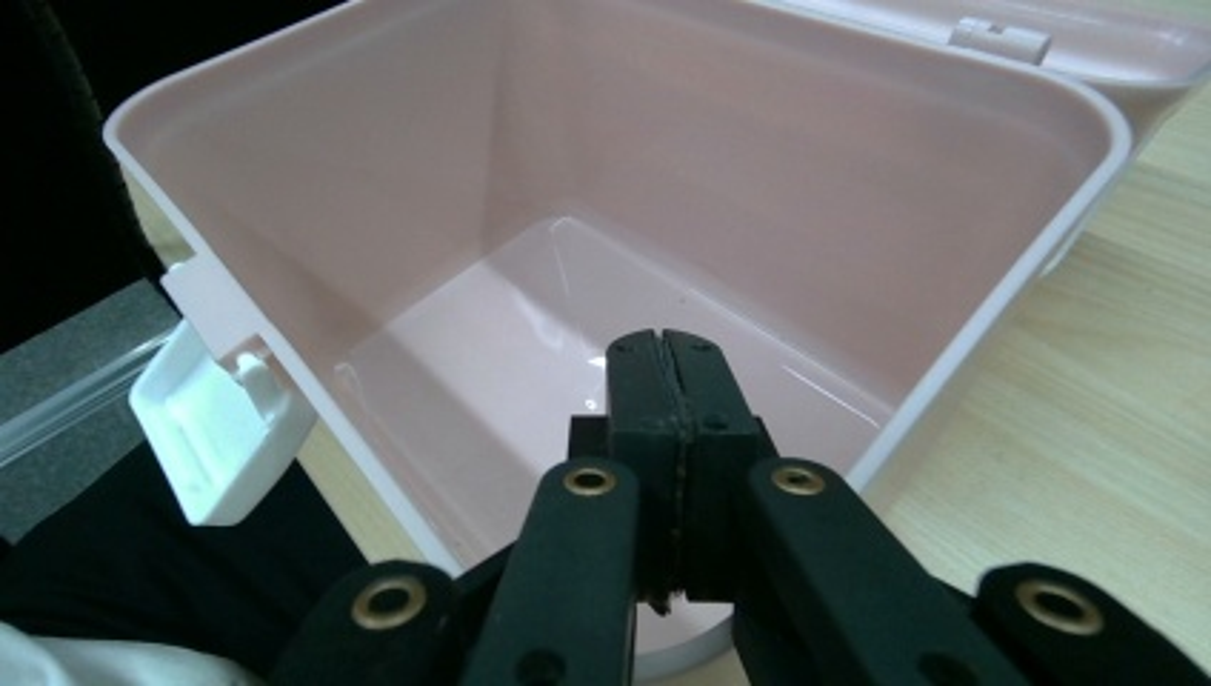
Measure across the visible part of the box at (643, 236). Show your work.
Real size ≈ 18.0 cm
Endpoints: (198, 328), (1130, 137)
Apparent size = √((1130 - 198)² + (328 - 137)²) = 951 px
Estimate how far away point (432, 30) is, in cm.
22.9
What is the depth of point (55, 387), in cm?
113.7
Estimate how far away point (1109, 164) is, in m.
0.113
